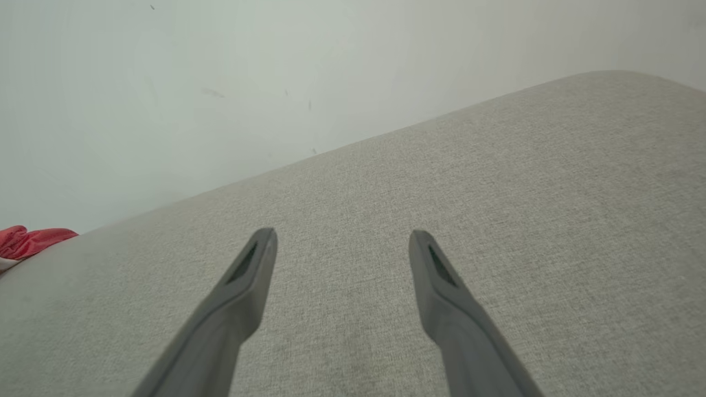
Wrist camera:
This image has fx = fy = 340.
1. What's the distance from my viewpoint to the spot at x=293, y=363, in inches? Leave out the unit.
7.5
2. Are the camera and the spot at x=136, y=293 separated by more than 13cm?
yes
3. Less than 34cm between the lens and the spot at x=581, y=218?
yes
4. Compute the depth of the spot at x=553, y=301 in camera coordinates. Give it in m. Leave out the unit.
0.178
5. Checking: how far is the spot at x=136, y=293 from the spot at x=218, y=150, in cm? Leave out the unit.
46.8
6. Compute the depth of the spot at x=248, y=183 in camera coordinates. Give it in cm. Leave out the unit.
41.7
